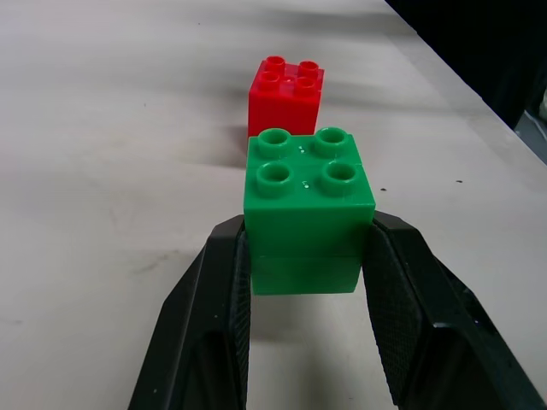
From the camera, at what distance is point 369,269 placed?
0.297 ft

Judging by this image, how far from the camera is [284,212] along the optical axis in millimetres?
85

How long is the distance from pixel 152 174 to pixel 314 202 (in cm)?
10.1

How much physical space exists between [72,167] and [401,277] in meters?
0.155

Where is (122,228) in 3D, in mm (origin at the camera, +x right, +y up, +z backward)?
(-62, -9, -138)

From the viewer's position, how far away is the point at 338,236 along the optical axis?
3.56 inches

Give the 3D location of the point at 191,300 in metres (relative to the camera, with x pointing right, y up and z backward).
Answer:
(-0.016, -0.018, -0.066)

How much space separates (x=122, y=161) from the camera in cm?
16.3

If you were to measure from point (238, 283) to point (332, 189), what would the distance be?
34 millimetres

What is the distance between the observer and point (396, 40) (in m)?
0.292

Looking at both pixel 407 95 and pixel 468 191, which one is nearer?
pixel 468 191

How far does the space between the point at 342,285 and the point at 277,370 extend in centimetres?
3.3

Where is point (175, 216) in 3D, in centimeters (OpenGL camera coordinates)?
(-4.2, -0.4, -14.3)

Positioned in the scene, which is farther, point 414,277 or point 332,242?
point 332,242

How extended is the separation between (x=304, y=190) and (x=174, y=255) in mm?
66

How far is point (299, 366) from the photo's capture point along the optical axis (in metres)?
0.102

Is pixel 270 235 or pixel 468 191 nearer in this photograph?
pixel 270 235

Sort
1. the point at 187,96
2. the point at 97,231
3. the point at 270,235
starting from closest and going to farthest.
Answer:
the point at 270,235
the point at 97,231
the point at 187,96

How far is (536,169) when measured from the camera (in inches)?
7.23

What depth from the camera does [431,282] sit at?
0.211 ft

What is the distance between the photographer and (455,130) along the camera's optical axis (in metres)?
0.204

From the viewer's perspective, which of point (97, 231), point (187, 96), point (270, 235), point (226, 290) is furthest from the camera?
point (187, 96)
